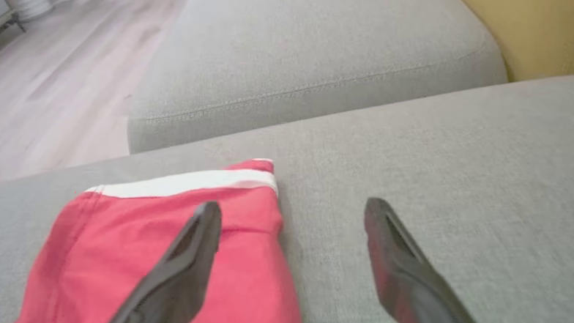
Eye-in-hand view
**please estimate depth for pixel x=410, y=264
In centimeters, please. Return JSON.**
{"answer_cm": 8}

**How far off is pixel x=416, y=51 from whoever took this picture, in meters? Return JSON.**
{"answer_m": 0.47}

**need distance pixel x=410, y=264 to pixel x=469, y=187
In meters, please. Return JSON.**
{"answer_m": 0.19}

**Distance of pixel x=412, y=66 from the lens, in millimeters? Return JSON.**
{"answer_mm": 463}

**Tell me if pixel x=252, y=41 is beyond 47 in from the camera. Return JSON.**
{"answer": false}

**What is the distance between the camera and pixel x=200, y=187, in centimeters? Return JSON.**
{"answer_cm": 25}

